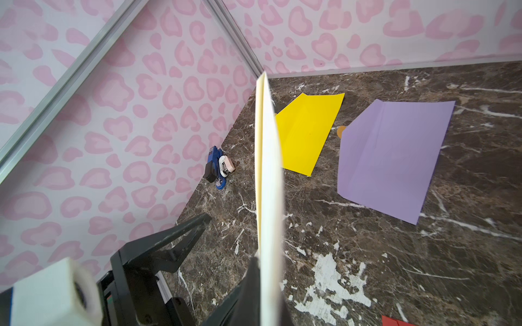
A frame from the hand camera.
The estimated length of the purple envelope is 9 inches.
